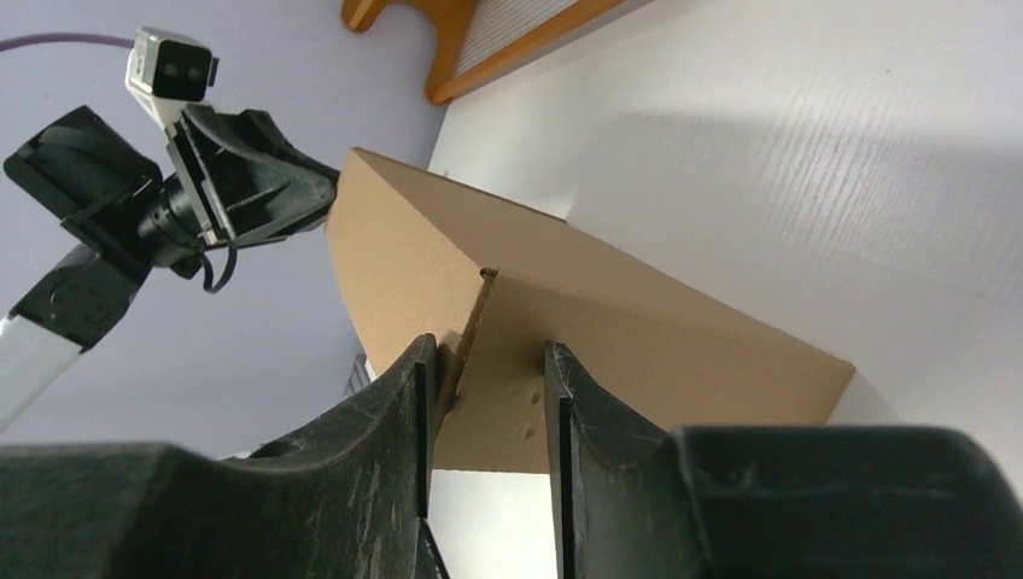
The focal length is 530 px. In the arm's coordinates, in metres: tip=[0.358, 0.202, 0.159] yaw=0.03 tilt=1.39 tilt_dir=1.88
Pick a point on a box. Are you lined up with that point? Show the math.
Box: at (463, 268)
Spot straight below the gripper: (804, 400)
Gap right in the picture ≈ 0.008 m (measured in the arm's xy plane; from this camera angle, the point appears left of the landing spot)
Gap up in the picture ≈ 0.020 m
Picture right, in the arm's axes = (cos(yaw), sin(yaw)) = (cos(0.03), sin(0.03)) = (1.000, 0.030)
Picture up, in the arm's axes = (-sin(yaw), cos(yaw)) = (-0.030, 1.000)
Move = gap right × picture right + gap up × picture up = 0.008 × (1.000, 0.030) + 0.020 × (-0.030, 1.000) = (0.007, 0.020) m
New position = tip + move = (0.358, 0.202) + (0.007, 0.020) = (0.365, 0.222) m
Length of the move = √(0.007² + 0.020²) = 0.021 m
Lined up (within 0.02 m)? 0.021 ≥ 0.02, so no
